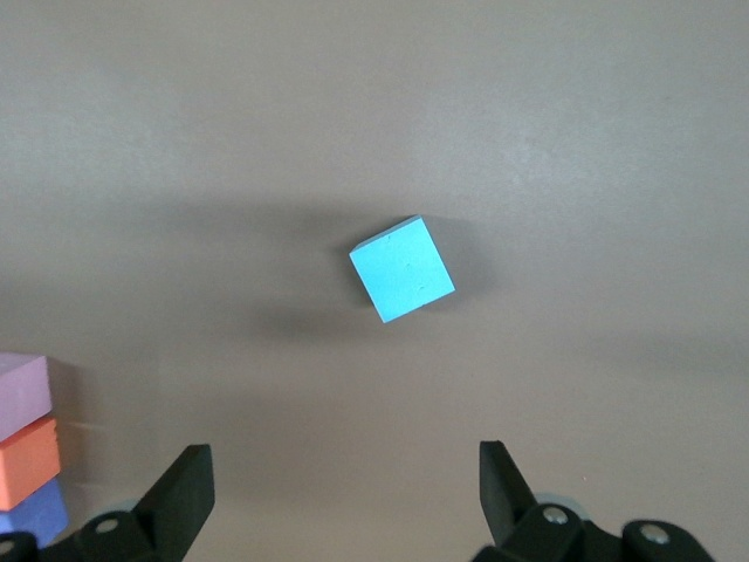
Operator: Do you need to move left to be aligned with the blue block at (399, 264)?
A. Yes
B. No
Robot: B
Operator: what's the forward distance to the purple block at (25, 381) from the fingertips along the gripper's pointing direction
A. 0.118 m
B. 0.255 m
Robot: B
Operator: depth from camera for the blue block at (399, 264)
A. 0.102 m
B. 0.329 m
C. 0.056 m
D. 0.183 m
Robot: B
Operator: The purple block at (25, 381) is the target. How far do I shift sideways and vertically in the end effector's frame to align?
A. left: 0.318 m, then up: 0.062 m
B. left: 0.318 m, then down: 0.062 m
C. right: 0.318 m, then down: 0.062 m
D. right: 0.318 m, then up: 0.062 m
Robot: B
